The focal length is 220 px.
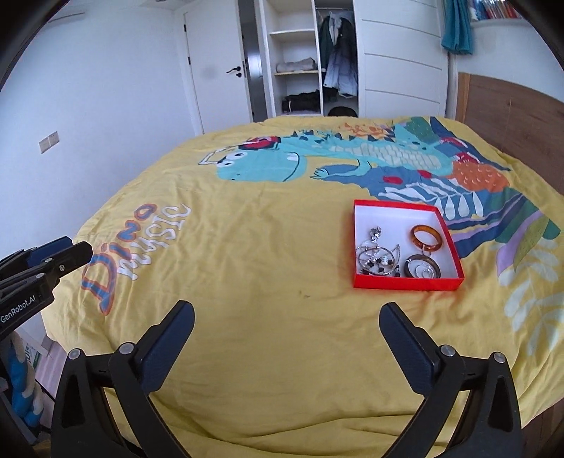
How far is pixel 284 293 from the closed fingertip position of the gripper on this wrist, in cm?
22.3

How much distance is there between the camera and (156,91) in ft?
4.93

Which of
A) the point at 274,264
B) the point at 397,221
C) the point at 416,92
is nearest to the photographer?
the point at 274,264

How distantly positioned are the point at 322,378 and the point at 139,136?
218.5 cm

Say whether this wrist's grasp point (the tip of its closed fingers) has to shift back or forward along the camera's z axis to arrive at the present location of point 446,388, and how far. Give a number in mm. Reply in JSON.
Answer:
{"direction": "back", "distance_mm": 87}

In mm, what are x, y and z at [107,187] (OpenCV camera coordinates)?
(-1436, -423, 1264)

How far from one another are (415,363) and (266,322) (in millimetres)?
270

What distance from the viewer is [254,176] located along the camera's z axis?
66.2cm

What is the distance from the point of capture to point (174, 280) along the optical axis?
0.38 m

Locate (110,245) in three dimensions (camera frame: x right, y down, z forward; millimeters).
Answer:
(-503, 15, 470)

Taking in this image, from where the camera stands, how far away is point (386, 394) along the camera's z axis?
0.676ft

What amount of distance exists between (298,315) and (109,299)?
39.6 centimetres

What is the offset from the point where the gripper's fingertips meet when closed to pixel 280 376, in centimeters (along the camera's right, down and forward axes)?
(-1.0, 14.2, 11.7)

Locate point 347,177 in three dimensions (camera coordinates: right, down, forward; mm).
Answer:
(176, -186, 603)

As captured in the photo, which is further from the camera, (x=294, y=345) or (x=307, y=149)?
(x=307, y=149)

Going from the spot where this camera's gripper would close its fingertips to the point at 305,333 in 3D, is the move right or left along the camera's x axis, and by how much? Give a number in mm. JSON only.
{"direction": "right", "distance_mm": 25}

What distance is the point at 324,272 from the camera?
0.37m

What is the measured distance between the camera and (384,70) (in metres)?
1.10

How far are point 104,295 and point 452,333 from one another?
0.67 meters

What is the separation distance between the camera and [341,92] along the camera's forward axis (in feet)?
4.39

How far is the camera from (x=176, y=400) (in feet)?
0.70

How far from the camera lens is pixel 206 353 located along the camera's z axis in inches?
10.66

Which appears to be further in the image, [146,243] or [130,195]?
[130,195]

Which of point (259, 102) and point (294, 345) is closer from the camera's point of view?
point (294, 345)

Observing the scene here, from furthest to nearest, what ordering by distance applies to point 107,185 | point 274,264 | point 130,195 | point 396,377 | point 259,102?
point 259,102 → point 107,185 → point 130,195 → point 274,264 → point 396,377

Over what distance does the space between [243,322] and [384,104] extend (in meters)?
1.70

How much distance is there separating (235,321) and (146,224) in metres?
0.42
